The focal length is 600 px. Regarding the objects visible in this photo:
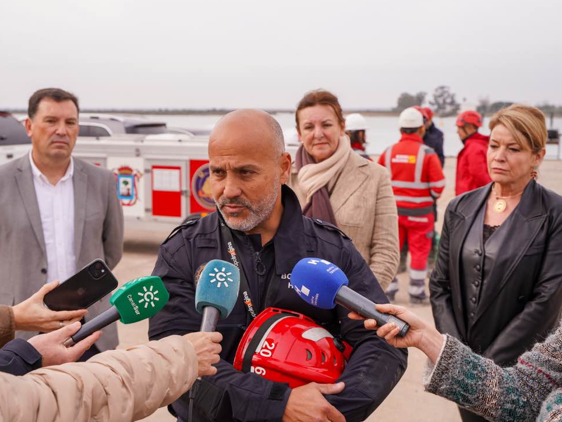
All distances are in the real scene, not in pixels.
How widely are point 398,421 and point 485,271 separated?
186 cm

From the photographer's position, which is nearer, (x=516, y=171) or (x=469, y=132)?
(x=516, y=171)

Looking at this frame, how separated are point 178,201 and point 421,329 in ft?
22.8

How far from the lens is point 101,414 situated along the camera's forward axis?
4.83ft

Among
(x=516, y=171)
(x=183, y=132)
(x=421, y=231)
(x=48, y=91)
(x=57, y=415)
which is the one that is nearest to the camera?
(x=57, y=415)

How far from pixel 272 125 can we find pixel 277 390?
1.00 meters

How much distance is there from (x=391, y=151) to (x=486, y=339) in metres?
4.31

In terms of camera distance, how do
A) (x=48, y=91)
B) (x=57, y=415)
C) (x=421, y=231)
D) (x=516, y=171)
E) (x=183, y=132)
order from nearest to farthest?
1. (x=57, y=415)
2. (x=516, y=171)
3. (x=48, y=91)
4. (x=421, y=231)
5. (x=183, y=132)

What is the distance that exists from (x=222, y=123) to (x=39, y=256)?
1.86m

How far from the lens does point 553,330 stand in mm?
2768

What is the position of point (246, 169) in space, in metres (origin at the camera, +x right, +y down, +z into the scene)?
(-0.13, -0.16, 2.24)

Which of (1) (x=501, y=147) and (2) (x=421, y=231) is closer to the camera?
(1) (x=501, y=147)

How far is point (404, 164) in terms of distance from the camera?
703 centimetres

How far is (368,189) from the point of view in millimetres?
3636

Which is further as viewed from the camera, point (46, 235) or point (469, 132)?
point (469, 132)

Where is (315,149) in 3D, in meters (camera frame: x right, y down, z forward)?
(0.22, -0.38, 3.72)

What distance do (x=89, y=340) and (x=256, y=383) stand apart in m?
0.66

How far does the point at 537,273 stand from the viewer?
2992mm

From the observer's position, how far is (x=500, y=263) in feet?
9.85

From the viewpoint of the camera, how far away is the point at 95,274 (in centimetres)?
220

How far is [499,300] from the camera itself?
300cm

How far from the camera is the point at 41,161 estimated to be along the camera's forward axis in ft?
12.1

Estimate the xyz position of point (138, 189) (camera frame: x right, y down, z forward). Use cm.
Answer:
(-211, -32, 881)
